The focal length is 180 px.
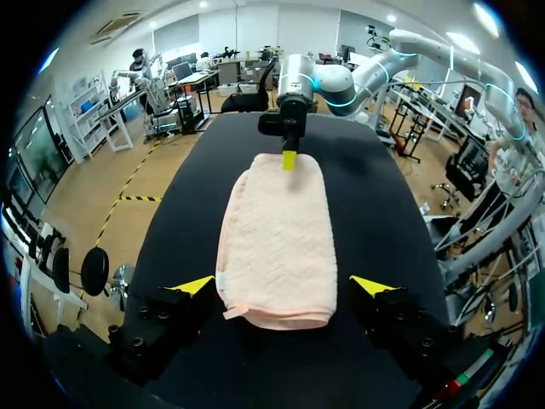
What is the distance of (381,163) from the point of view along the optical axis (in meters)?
0.505

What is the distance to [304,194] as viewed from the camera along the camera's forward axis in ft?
1.203

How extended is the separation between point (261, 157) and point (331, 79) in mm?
273

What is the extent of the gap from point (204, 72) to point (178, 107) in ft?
1.834

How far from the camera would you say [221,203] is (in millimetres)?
384

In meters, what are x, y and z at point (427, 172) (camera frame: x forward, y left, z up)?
(1.740, -1.924, 0.511)

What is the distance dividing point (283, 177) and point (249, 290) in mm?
249

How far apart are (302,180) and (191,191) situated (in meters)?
0.268

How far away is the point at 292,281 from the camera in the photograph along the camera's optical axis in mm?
255

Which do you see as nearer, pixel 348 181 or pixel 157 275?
pixel 157 275

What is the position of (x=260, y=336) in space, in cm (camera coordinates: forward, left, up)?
(22.9, 3.0, -19.2)

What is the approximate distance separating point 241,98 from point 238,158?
1559mm

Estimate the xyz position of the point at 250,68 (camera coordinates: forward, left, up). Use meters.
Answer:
(1.985, 0.421, 2.071)

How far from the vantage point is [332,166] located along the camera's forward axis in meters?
0.472

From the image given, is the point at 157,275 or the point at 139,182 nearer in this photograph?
the point at 157,275

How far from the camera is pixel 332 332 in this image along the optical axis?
0.763 feet

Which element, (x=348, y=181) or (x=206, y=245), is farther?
(x=348, y=181)

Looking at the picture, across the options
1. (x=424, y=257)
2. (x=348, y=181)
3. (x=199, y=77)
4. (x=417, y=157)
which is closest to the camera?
(x=424, y=257)

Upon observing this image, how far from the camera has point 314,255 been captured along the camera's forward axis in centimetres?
28.7

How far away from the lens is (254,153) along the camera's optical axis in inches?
19.50

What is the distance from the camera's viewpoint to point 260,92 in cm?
162.6

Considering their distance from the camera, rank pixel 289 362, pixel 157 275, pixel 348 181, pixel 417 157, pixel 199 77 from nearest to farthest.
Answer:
1. pixel 289 362
2. pixel 157 275
3. pixel 348 181
4. pixel 199 77
5. pixel 417 157

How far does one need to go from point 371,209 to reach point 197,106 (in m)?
3.016
